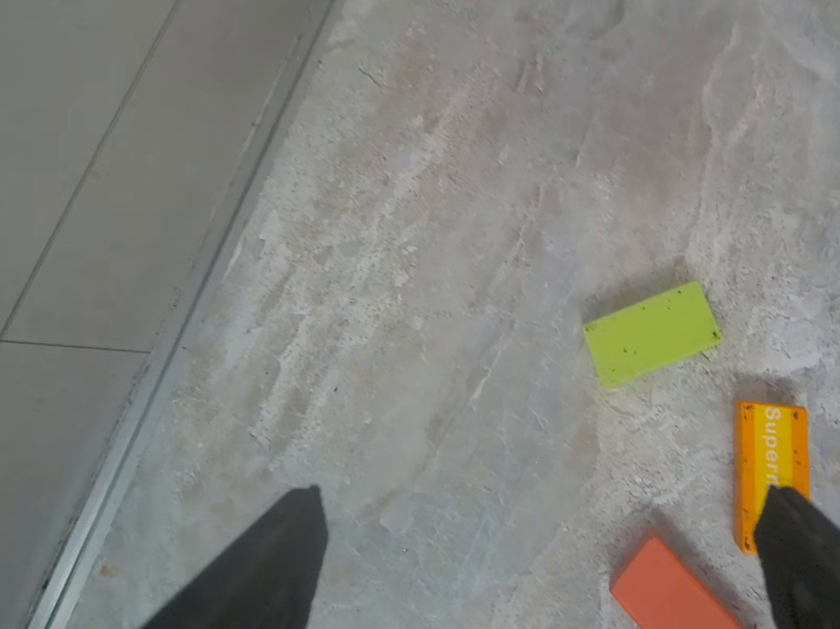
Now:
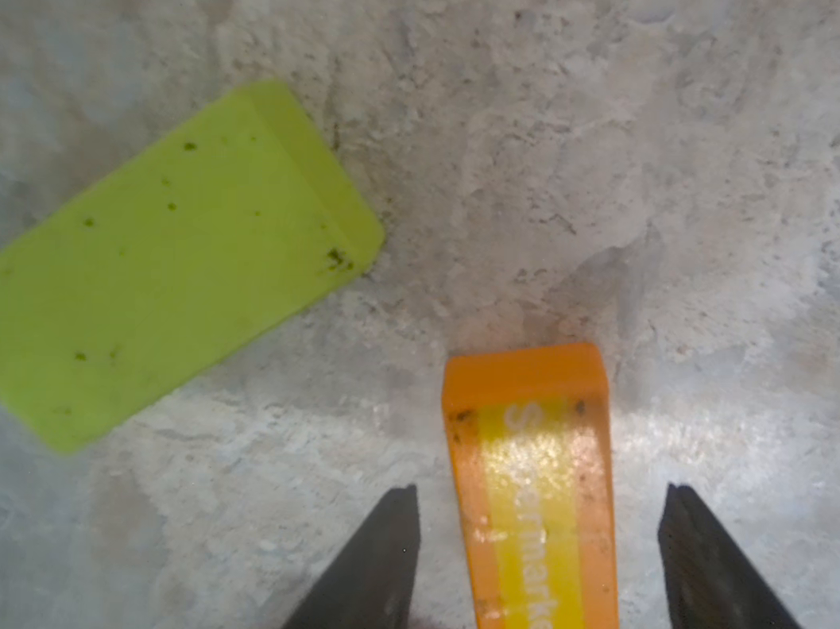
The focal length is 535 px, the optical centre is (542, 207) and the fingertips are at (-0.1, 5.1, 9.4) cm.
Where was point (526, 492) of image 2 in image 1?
[771, 454]
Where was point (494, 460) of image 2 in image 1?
[759, 431]
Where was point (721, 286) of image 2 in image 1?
out of view
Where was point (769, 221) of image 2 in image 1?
out of view
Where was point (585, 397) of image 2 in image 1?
[798, 412]
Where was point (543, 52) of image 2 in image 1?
[780, 290]
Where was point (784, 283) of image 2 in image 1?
out of view
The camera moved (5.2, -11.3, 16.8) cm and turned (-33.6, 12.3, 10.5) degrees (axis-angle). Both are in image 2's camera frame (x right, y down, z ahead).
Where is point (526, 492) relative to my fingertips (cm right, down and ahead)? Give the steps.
Same point in image 1: (771, 454)
Lens distortion: small
Corrected for the turn = (771, 454) rotated by (33.6, -12.3, -10.5) degrees = (641, 90)
Shift in y = 90 - 492 = -402 px
Pixels from centre = 90 - 207 = -117 px
Depth = (focal length * move down - pixels from centre * move ahead) / shift = (535 * (-11.3) - (-117) * 16.8) / (-402) = (-6045.5 - (-1965.6)) / (-402) = -4079.9 / (-402) = 10.1 cm
Right of the camera ~ -0.3 cm
Down from the camera ~ 5.0 cm
Offset = (right, down, depth) - fingertips = (-0.3, 5.0, 10.1) - (-0.1, 5.1, 9.4) = (-0.2, -0.1, 0.7) cm
Would closing now pinch that exact spot? maybe
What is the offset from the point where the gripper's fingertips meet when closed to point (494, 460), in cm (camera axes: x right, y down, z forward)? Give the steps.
Same point in image 1: (759, 431)
Lens distortion: small
Corrected for the turn = (759, 431) rotated by (33.6, -12.3, -10.5) degrees = (631, 73)
Shift in y = 73 - 460 = -387 px
Pixels from centre = 73 - 207 = -134 px
Depth = (focal length * move down - pixels from centre * move ahead) / shift = (535 * (-11.3) - (-134) * 16.8) / (-387) = (-6045.5 - (-2251.2)) / (-387) = -3794.3 / (-387) = 9.8 cm
Right of the camera ~ -0.9 cm
Down from the camera ~ 4.3 cm
Offset = (right, down, depth) - fingertips = (-0.9, 4.3, 9.8) - (-0.1, 5.1, 9.4) = (-0.8, -0.8, 0.4) cm
Would closing now pinch that exact spot? maybe
